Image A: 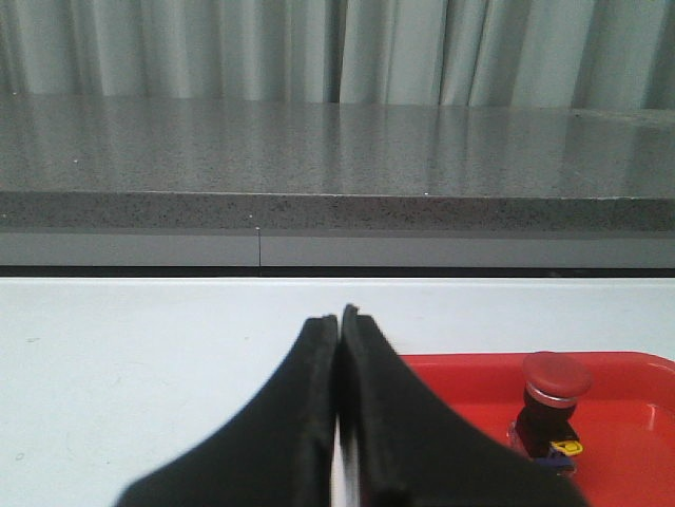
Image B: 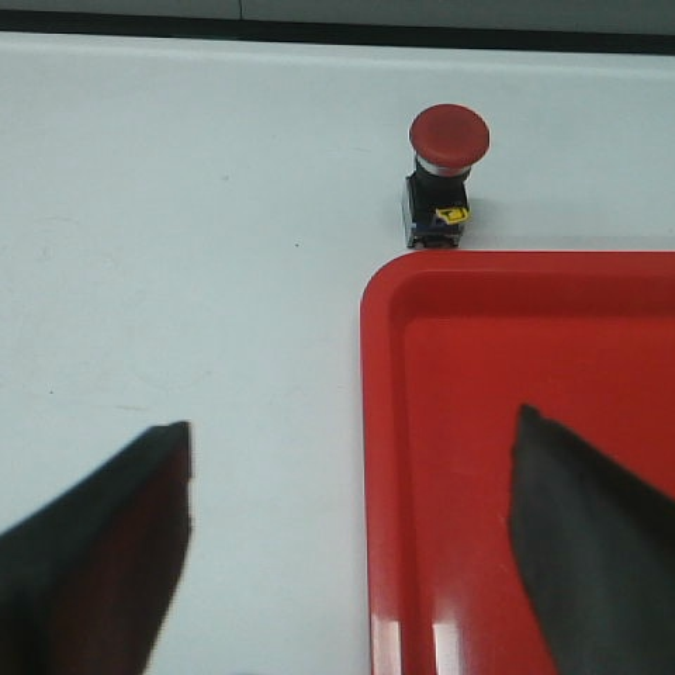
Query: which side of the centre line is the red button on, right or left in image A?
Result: Right.
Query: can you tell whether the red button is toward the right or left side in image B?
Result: Right.
